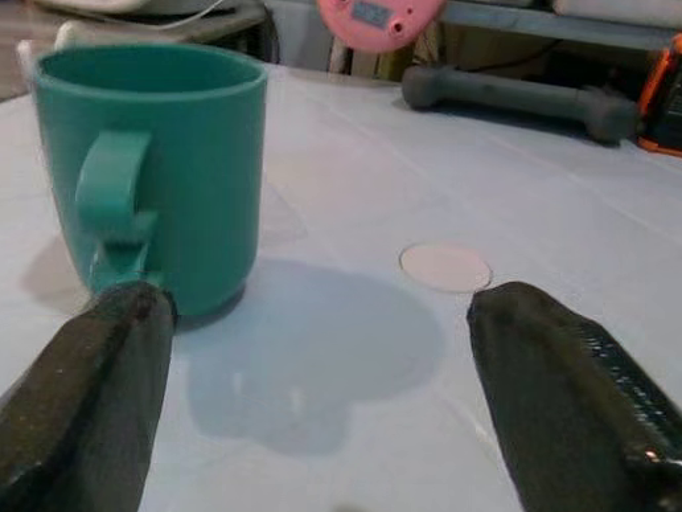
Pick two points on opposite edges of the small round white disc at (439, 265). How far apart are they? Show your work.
Physical size ≈ 4.9 cm
Edges: (398, 261), (491, 272)
Apparent size = √((491 - 398)² + (272 - 261)²) = 94 px
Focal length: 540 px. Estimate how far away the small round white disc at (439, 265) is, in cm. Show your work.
Distance = focal length · physical size / apparent size = 540 · 4.9 / 94 = 28.1 cm
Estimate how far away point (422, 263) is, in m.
0.279
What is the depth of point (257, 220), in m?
0.214
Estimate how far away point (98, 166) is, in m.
0.148
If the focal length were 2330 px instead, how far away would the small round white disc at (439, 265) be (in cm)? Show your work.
Distance = focal length · physical size / apparent size = 2330 · 4.9 / 94 = 121.5 cm
